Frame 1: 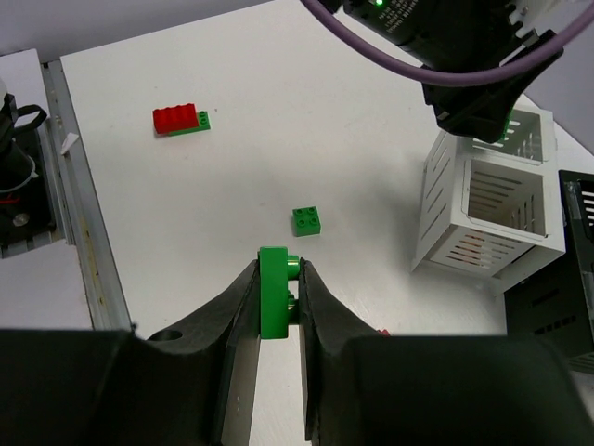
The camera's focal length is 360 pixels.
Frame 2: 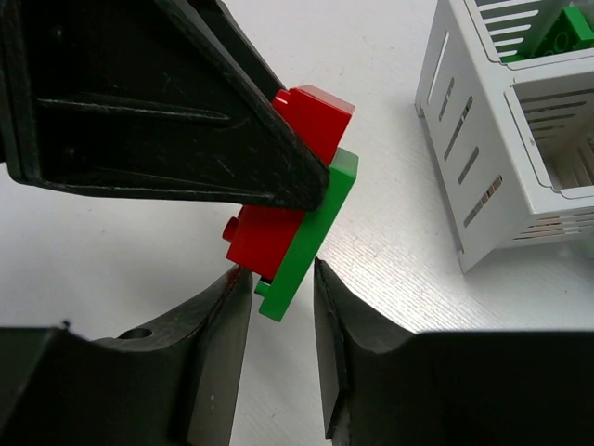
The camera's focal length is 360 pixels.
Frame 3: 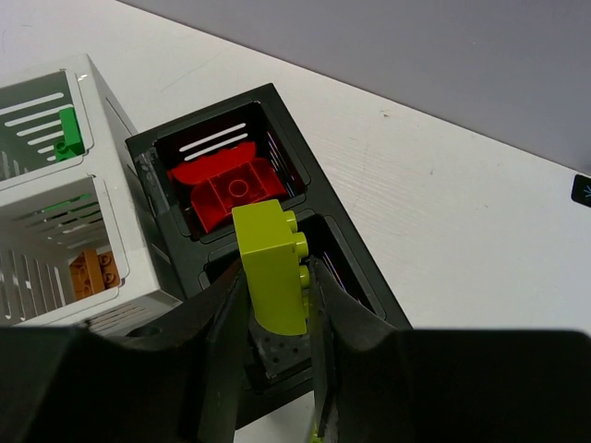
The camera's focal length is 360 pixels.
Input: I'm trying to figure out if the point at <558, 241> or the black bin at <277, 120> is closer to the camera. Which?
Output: The black bin at <277, 120>
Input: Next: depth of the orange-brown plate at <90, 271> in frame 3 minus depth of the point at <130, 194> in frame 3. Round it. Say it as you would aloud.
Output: Two inches
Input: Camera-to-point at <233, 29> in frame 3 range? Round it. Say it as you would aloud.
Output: Sixteen inches
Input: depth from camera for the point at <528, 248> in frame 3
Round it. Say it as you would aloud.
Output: Fourteen inches
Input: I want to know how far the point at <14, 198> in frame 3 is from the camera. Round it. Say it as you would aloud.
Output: Nine inches
